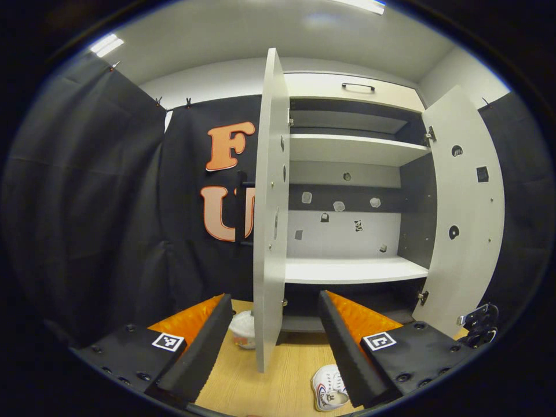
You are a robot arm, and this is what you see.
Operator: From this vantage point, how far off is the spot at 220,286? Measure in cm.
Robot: ~92 cm
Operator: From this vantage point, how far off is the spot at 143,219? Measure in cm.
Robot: ~74 cm
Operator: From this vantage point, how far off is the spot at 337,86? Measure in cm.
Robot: ~52 cm
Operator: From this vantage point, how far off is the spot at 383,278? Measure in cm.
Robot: ~47 cm
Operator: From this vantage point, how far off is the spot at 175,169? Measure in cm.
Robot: ~90 cm
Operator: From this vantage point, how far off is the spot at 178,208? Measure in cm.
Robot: ~91 cm
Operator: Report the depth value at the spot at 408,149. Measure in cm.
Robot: ~51 cm
